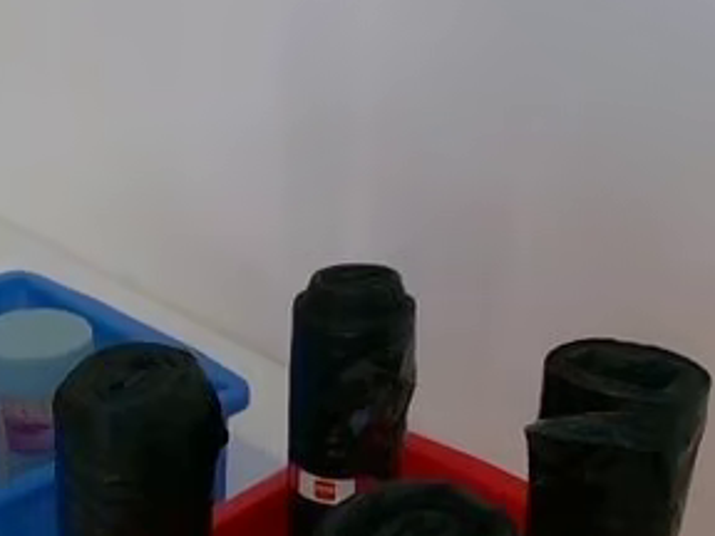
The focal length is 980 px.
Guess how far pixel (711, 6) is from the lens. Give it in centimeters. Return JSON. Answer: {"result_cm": 38}
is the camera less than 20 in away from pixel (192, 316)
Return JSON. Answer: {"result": false}
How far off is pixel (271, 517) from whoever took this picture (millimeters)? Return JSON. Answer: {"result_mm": 362}
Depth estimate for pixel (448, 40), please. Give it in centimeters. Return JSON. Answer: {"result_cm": 47}
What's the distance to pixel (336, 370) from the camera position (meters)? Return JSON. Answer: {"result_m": 0.31}
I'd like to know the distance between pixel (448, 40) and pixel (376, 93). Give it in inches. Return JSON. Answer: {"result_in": 2}
